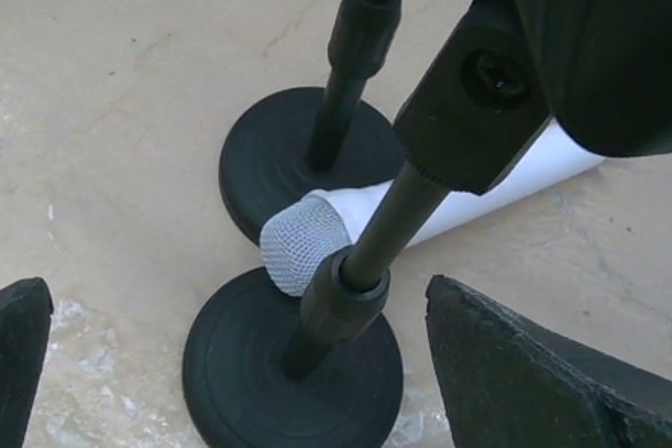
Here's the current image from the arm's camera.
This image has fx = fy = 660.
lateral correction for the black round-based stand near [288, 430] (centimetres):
2.4 to the right
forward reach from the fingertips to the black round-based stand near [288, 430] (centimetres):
5.4
